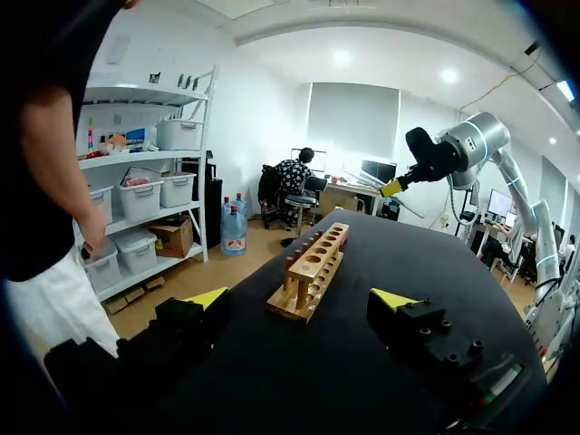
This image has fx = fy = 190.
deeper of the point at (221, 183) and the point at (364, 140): The point at (364, 140)
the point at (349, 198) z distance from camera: 1.6 m
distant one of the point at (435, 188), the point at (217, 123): The point at (435, 188)
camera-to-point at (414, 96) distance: 2.0 m
